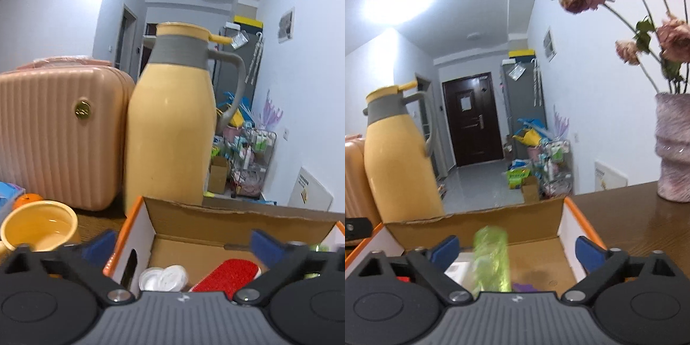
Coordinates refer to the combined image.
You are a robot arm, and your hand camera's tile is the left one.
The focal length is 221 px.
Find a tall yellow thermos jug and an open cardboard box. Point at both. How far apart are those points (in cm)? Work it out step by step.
Tall yellow thermos jug: pixel (169, 133), depth: about 29.6 cm
Open cardboard box: pixel (239, 224), depth: about 31.4 cm
Difference in the image plane: about 16.4 cm
Depth difference = 31.4 - 29.6 = 1.8 cm
Total distance = sqrt(difference in the image plane^2 + depth difference^2) = sqrt(16.4^2 + 1.8^2) = 16.5 cm
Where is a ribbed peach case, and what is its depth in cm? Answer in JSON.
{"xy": [50, 139], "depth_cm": 28.8}
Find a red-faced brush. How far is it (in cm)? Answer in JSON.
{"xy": [226, 275], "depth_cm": 22.5}
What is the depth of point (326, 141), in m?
1.09
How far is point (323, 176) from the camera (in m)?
1.10
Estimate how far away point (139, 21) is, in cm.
333.9
